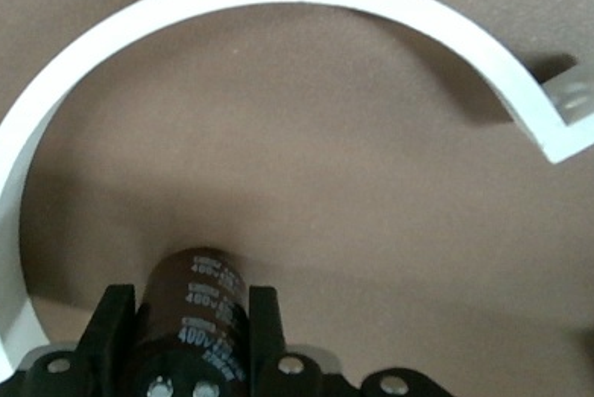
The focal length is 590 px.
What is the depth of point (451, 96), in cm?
15.9
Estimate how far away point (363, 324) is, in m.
0.179
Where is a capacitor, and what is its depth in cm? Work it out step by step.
Position in the image: (186, 365)
Opposite edges: (131, 348), (246, 348)
Size in pixels = 246 - 131 = 115 px
True size ≈ 2.6 cm
Depth = focal length · true size / size in pixels = 590 · 2.6 / 115 = 13.3 cm
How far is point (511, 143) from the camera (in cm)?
16.3
